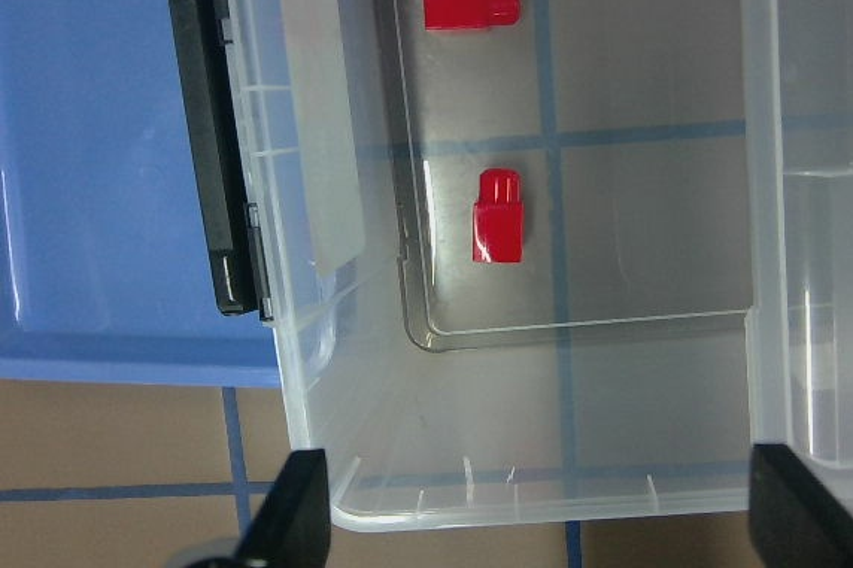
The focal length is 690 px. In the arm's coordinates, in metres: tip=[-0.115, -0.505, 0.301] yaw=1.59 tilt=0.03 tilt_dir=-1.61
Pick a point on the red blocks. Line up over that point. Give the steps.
Red blocks: at (500, 215)
Where the gripper would land: (519, 255)
Offset right in the image ≈ -0.011 m
Offset up in the image ≈ 0.026 m
Image right, in the arm's axes = (cos(yaw), sin(yaw)) = (cos(1.59), sin(1.59)) = (-0.019, 1.000)
Image up, in the arm's axes = (-sin(yaw), cos(yaw)) = (-1.000, -0.019)
Move = offset right × image right + offset up × image up = -0.011 × (-0.019, 1.000) + 0.026 × (-1.000, -0.019) = (-0.026, -0.011) m
New position = tip + move = (-0.115, -0.505) + (-0.026, -0.011) = (-0.141, -0.516) m
Distance to move = √((-0.026)² + (-0.011)²) = 0.028 m
Lined up already (within 0.02 m)? 0.028 ≥ 0.02, so no
